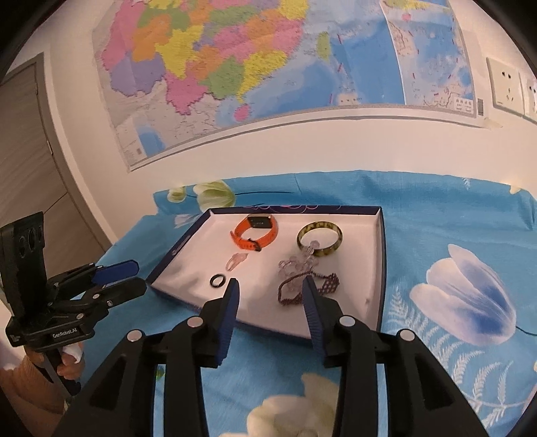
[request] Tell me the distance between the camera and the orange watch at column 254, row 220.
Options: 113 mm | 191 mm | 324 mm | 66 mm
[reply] 324 mm
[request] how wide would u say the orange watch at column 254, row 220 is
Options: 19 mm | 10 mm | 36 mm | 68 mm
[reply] 68 mm
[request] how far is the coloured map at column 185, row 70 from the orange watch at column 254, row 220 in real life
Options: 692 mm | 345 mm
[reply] 345 mm
